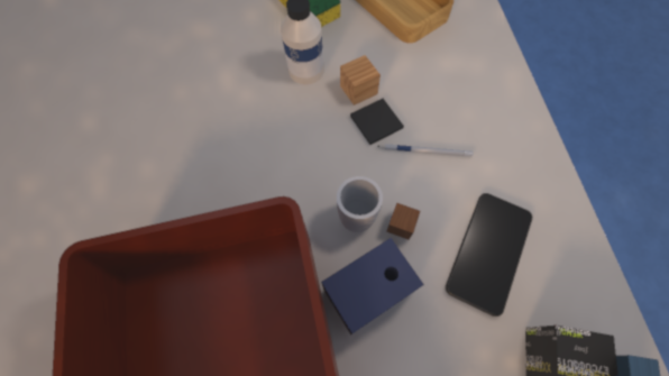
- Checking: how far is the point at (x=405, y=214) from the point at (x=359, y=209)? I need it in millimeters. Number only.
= 63
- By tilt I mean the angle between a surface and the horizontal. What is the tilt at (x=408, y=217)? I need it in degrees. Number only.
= 0
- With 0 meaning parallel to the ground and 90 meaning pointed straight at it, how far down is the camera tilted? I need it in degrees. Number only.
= 66
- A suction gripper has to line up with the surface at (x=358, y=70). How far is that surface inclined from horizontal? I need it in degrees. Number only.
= 0
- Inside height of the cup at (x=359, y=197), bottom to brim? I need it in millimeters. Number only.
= 61
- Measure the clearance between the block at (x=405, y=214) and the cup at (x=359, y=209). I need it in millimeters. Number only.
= 17
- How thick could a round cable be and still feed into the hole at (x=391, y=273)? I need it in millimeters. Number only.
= 16
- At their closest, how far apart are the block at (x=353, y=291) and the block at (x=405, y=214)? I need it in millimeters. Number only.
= 26
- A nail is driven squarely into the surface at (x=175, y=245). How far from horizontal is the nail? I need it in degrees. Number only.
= 0
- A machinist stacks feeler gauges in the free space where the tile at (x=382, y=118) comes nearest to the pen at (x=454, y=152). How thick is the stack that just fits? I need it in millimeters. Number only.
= 7
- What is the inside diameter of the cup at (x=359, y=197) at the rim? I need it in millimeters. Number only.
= 45
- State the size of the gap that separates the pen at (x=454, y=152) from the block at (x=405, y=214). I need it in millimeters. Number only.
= 91
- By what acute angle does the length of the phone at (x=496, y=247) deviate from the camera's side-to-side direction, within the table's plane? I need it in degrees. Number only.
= 63
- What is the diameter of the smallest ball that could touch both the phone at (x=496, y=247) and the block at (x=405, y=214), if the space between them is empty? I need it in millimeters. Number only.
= 62
